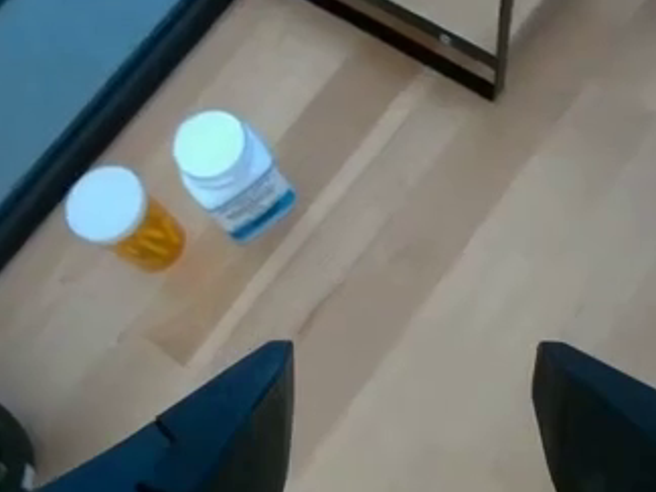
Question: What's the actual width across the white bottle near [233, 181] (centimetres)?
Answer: That'd be about 4.6 cm.

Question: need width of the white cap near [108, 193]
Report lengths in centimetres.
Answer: About 4.4 cm, judging by the image.

